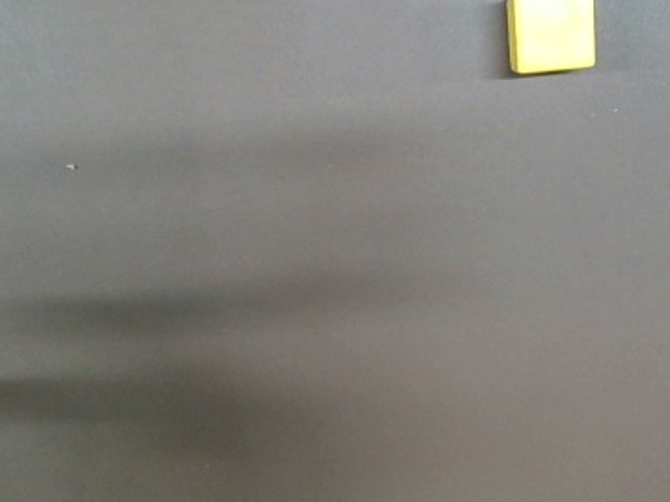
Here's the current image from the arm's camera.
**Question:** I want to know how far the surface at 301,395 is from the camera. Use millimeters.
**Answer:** 580 millimeters

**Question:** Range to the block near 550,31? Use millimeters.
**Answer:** 443 millimeters

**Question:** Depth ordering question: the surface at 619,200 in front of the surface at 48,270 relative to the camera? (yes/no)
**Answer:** yes

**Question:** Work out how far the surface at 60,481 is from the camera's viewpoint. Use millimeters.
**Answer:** 634 millimeters

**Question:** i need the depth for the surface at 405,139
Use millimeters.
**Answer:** 513 millimeters

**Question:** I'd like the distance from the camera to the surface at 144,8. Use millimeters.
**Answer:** 518 millimeters

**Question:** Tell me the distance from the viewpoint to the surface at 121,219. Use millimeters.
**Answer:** 562 millimeters

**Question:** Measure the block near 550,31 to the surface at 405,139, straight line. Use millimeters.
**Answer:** 127 millimeters

